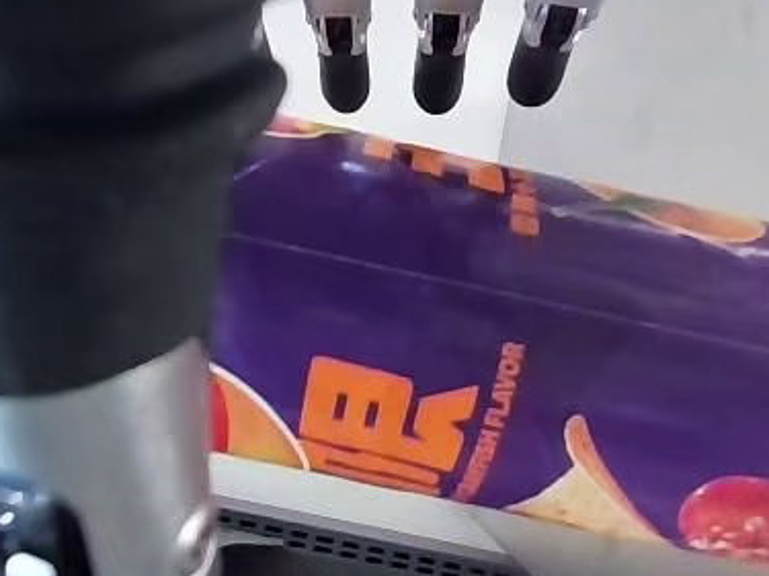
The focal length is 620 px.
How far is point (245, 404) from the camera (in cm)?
10.3
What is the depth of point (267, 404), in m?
0.103
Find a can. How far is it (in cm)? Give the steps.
Position in the image: (632, 367)
Edge pixels: (600, 530), (669, 200)
Size in the image = √((669 - 600)² + (530 - 200)²) = 337 px
True size ≈ 5.6 cm
Distance from the camera = focal length · true size / size in the image = 620 · 5.6 / 337 = 10.3 cm
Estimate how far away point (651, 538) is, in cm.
10.4
